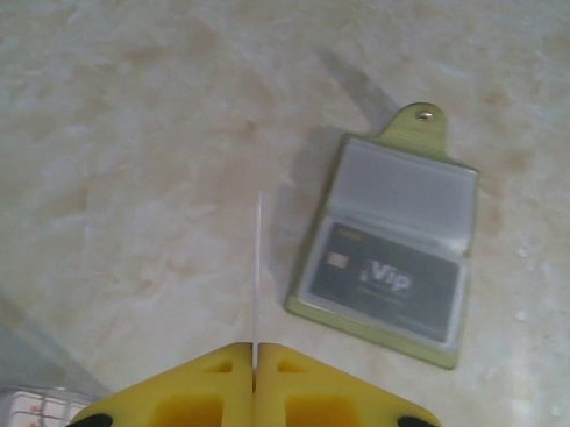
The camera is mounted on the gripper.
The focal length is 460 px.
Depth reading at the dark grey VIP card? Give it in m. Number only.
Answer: 0.288
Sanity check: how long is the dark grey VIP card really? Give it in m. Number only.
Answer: 0.084
